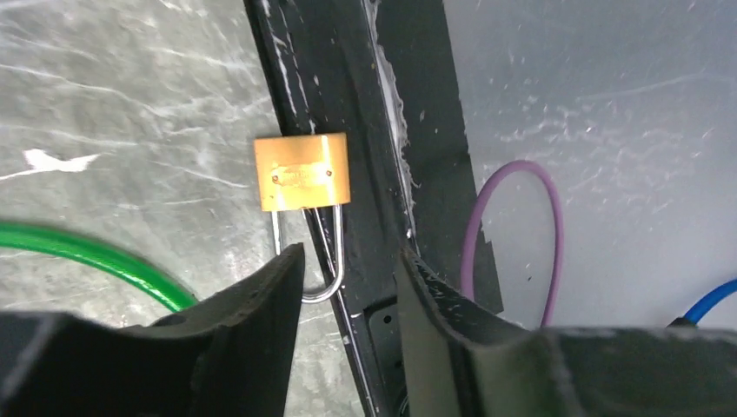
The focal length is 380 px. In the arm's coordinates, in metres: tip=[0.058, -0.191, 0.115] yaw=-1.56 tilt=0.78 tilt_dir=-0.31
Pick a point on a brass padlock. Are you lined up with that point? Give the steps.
Brass padlock: at (302, 171)
Where the gripper would land, going straight down: (310, 211)
Gap right in the image ≈ -0.008 m
Gap up in the image ≈ 0.028 m
Image right, in the arm's axes = (cos(yaw), sin(yaw)) = (cos(-1.56), sin(-1.56)) = (0.011, -1.000)
Image up, in the arm's axes = (-sin(yaw), cos(yaw)) = (1.000, 0.011)
Move = gap right * image right + gap up * image up = -0.008 * (0.011, -1.000) + 0.028 * (1.000, 0.011) = (0.028, 0.008) m
Target = tip + move = (0.058, -0.191) + (0.028, 0.008) = (0.086, -0.183) m
Distance to move = sqrt(0.028^2 + 0.008^2) = 0.029 m
Lined up (within 0.02 m)? 0.029 >= 0.02, so no
